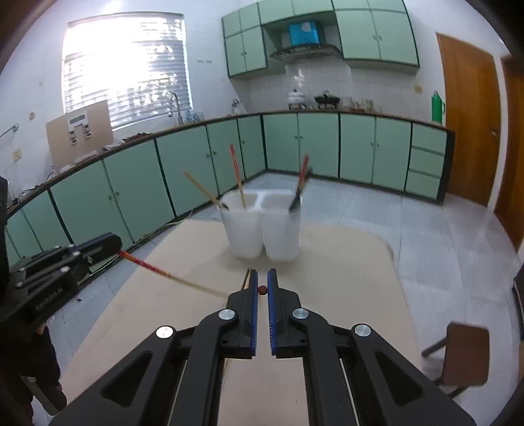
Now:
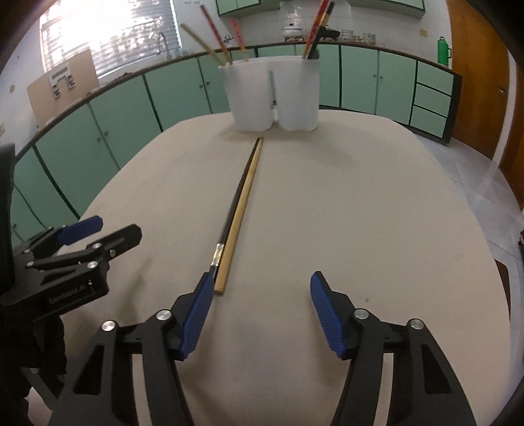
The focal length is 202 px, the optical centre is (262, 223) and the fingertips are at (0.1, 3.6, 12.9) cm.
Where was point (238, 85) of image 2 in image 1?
[233, 227]
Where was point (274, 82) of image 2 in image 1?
[262, 227]
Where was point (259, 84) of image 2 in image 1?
[250, 228]
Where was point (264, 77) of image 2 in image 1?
[254, 224]
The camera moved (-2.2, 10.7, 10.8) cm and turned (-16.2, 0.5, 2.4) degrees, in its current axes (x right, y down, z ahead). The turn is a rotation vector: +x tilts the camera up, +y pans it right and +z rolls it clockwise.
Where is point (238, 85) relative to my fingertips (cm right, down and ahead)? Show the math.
Match in image 1: (233, 227)
Lens distortion: too large to triangulate
Depth by eye: about 24.1 cm
Right of the camera: about -3.4 cm
Down from the camera: about -20.0 cm
Offset = (right, down, depth) - fingertips = (-3.4, -20.0, 24.1) - (0.1, 3.6, 12.9) = (-3.5, -23.6, 11.2) cm
Would closing now pinch that exact spot? no
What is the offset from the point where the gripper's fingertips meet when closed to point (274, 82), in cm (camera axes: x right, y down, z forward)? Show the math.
Match in image 1: (262, 227)
Lens distortion: too large to triangulate
Depth by eye: about 23.7 cm
Right of the camera: about 1.7 cm
Down from the camera: about -20.1 cm
Offset = (right, down, depth) - fingertips = (1.7, -20.1, 23.7) - (0.1, 3.6, 12.9) = (1.6, -23.7, 10.8) cm
Would closing now pinch that exact spot? no
